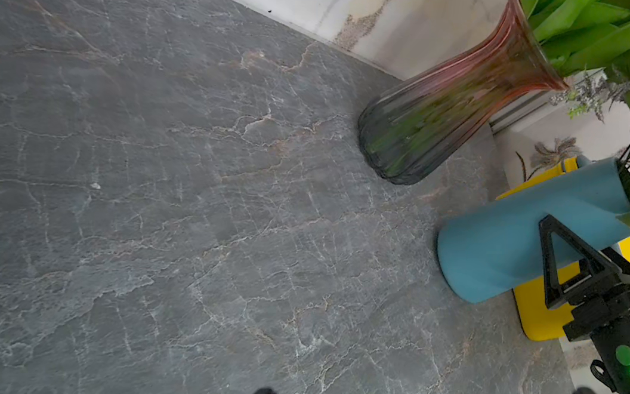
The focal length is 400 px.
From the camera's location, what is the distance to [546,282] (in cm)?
32.1

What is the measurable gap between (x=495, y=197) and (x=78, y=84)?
1.736 feet

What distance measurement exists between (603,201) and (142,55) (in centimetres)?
39.1

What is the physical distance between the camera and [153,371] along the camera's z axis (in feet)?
0.858

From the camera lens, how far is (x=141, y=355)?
261mm

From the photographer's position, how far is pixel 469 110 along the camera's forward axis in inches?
14.10

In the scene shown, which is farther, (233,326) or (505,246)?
(505,246)

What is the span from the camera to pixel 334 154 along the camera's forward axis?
41.2cm

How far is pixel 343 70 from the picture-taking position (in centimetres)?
47.4

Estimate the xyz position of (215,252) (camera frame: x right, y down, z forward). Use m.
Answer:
(-0.064, 0.035, 0.307)

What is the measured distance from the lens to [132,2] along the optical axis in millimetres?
346

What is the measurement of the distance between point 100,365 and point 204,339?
53 mm

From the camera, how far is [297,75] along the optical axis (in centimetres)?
42.4

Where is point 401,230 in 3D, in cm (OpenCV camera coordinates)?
(9.7, 3.4, 42.9)

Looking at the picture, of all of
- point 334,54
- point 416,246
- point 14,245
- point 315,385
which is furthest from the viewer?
point 334,54

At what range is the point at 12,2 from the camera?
297 mm

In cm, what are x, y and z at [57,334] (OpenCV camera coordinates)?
(-12.4, 6.4, 24.7)

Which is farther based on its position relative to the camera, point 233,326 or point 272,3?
point 272,3

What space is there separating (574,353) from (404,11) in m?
0.573

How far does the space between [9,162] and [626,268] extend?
1.577ft

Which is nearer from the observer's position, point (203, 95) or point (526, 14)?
point (526, 14)

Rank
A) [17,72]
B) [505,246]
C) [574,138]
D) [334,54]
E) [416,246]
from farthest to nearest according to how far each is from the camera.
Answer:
[574,138] > [334,54] > [416,246] > [505,246] > [17,72]

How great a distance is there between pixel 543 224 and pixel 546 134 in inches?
15.93
